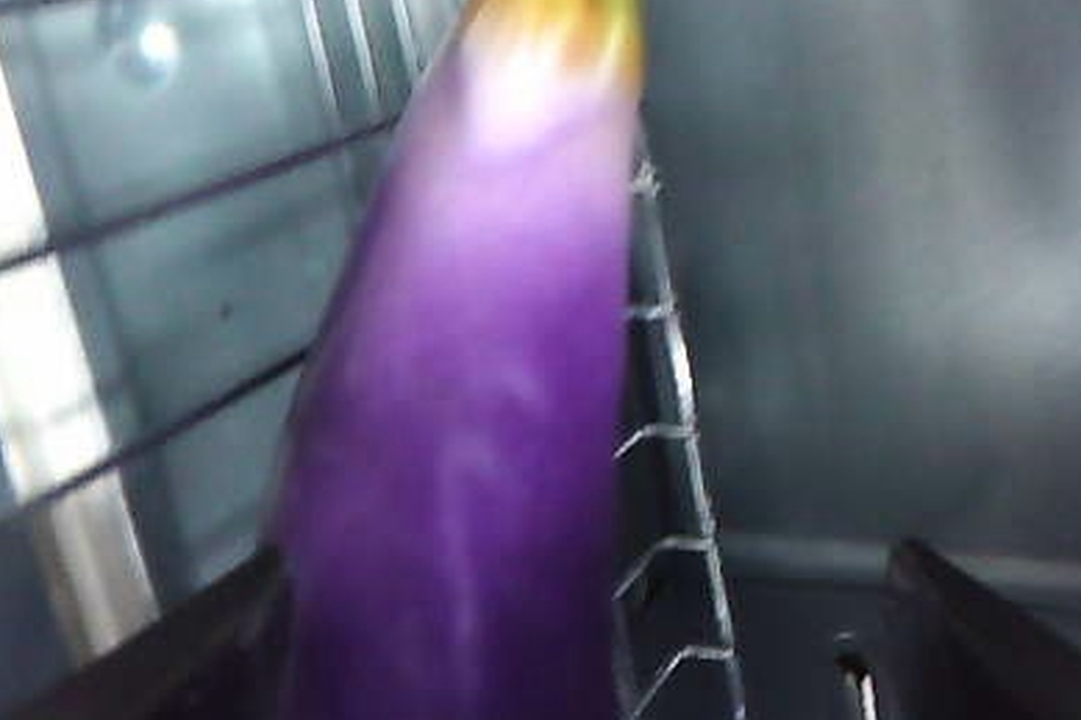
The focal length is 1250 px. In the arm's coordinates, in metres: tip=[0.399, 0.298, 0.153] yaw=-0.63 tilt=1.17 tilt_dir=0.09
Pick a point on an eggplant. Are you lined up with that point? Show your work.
Eggplant: pixel (457, 401)
Spot straight below the gripper: (567, 586)
Gap right in the picture ≈ -0.009 m
Gap up in the picture ≈ 0.017 m
Picture right, in the arm's axes = (cos(yaw), sin(yaw)) = (cos(-0.63), sin(-0.63)) = (0.808, -0.589)
Picture up, in the arm's axes = (-sin(yaw), cos(yaw)) = (0.589, 0.808)
Move = gap right × picture right + gap up × picture up = -0.009 × (0.808, -0.589) + 0.017 × (0.589, 0.808) = (0.003, 0.019) m
Target = tip + move = (0.399, 0.298) + (0.003, 0.019) = (0.402, 0.317) m
Distance to move = √(0.003² + 0.019²) = 0.019 m
Lined up (within 0.02 m)? 0.019 < 0.02, so yes
